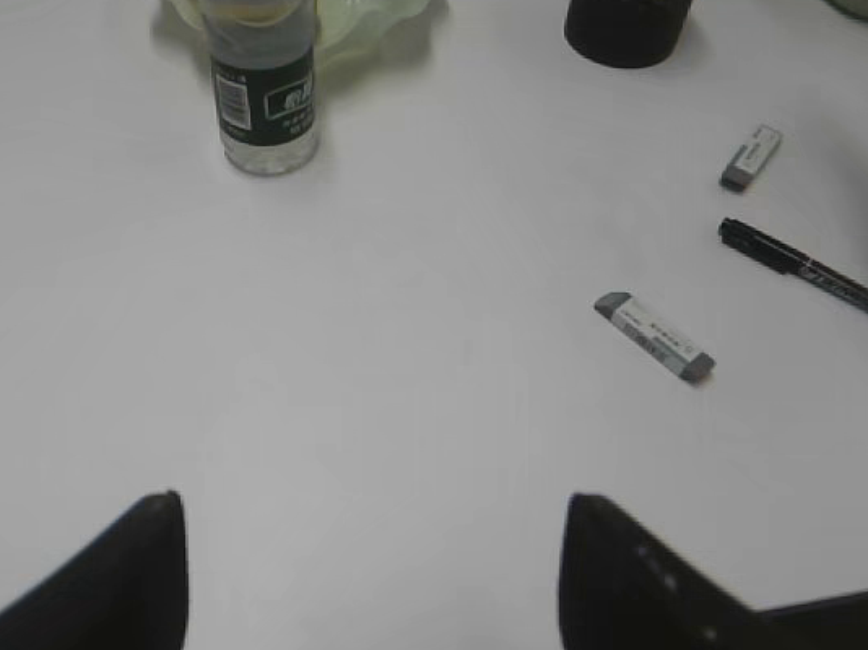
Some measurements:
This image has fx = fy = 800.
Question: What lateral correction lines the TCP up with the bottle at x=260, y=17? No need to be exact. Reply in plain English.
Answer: Just about 5 cm to the left.

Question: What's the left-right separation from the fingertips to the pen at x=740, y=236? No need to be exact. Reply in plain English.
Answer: Best guess: 21 cm to the right.

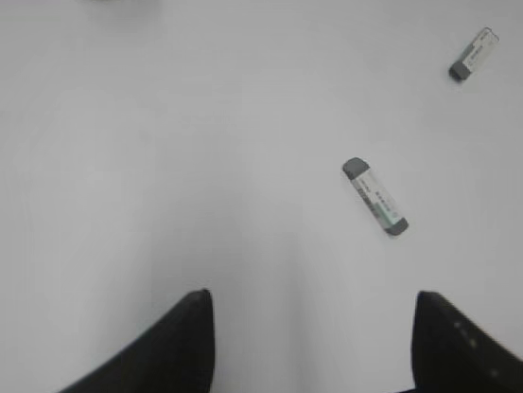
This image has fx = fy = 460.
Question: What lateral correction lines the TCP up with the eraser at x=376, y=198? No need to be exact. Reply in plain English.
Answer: Just about 5 cm to the right.

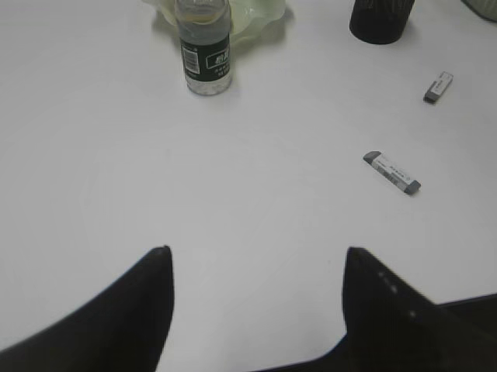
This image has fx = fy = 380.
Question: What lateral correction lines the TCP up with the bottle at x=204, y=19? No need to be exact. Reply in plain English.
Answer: Just about 5 cm to the left.

